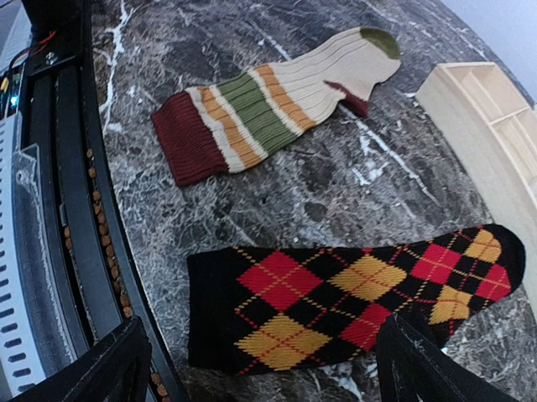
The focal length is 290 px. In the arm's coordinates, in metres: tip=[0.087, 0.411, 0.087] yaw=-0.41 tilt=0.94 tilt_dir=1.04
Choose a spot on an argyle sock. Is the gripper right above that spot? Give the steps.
Argyle sock: at (273, 310)
Where the gripper would land: (244, 343)
Error right in the image ≈ 0.017 m
Error up in the image ≈ 0.021 m
Image right, in the arm's axes = (cos(yaw), sin(yaw)) = (cos(-0.41), sin(-0.41)) = (0.917, -0.399)
Image up, in the arm's axes = (-sin(yaw), cos(yaw)) = (0.399, 0.917)
Move = error right × image right + error up × image up = 0.017 × (0.917, -0.399) + 0.021 × (0.399, 0.917) = (0.024, 0.012) m
Goal = tip + move = (0.087, 0.411) + (0.024, 0.012) = (0.111, 0.423) m
Distance to move = √(0.024² + 0.012²) = 0.027 m
Lined up (within 0.02 m)? 0.027 ≥ 0.02, so no
